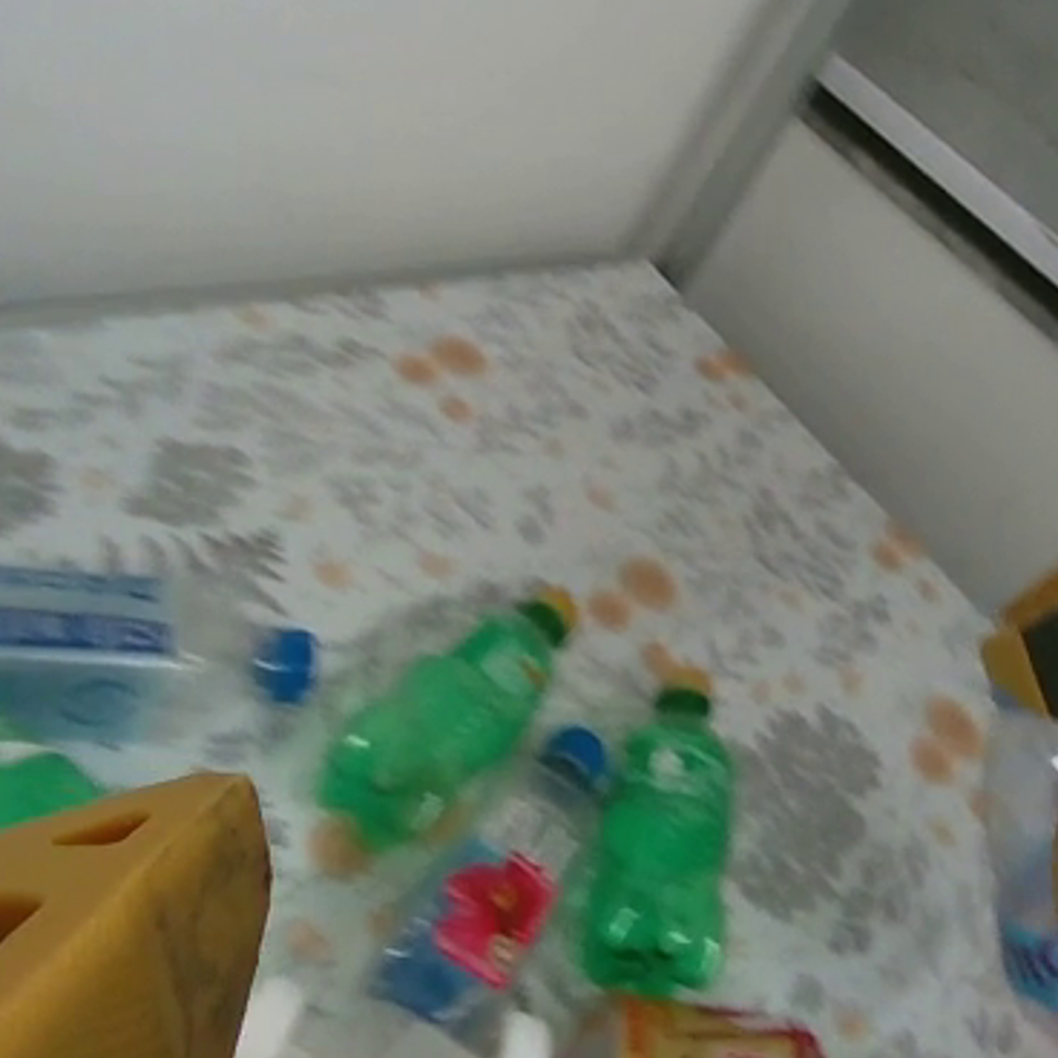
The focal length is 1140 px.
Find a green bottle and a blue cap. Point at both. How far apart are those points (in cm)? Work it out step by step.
Green bottle: pixel (654, 927), depth ~ 46.3 cm
Blue cap: pixel (288, 648), depth ~ 48.4 cm
Gap in the image plane ~ 19.1 cm
Depth gap = 48.4 - 46.3 = 2.1 cm
Distance = sqrt(gap in the image plane**2 + depth gap**2) = sqrt(19.1**2 + 2.1**2) = 19.2 cm
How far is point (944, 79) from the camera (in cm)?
89.2
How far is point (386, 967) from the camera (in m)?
0.422
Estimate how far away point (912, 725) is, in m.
0.698
